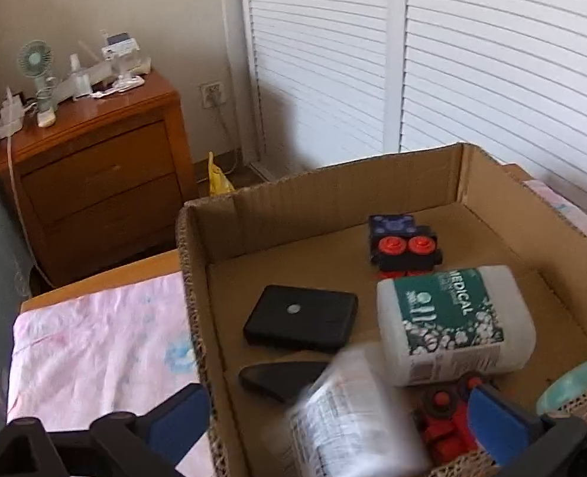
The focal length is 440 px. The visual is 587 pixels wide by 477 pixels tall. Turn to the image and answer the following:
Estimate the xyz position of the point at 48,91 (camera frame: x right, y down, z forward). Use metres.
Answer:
(-0.665, -0.409, 1.010)

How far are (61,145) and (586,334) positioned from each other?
1.028 metres

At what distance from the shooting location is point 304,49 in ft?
3.503

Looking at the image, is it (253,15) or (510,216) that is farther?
(253,15)

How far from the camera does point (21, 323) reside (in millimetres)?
342

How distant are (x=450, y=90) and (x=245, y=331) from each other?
55.1 centimetres

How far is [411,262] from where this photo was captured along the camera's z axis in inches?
12.13

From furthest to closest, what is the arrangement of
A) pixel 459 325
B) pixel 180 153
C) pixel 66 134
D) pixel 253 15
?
pixel 253 15 → pixel 180 153 → pixel 66 134 → pixel 459 325

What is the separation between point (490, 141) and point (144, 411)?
59.2cm

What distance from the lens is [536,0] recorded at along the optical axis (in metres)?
0.440

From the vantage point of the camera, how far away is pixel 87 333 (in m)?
0.327

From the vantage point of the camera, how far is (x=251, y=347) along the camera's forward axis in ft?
0.932

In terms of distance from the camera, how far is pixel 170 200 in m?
1.146

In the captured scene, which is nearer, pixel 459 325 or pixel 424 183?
pixel 459 325

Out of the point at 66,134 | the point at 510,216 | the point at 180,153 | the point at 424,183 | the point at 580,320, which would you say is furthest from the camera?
the point at 180,153

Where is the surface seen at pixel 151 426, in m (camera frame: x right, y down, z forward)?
(-0.038, 0.047, 0.103)

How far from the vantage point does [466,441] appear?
18.8cm

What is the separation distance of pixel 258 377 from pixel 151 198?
0.951m

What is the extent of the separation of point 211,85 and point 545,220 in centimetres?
134.3

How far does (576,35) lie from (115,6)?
121.8cm

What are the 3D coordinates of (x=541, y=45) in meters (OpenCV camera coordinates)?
(0.308, -0.260, 0.464)

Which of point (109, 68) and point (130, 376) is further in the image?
point (109, 68)

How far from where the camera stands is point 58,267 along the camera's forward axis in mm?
1057
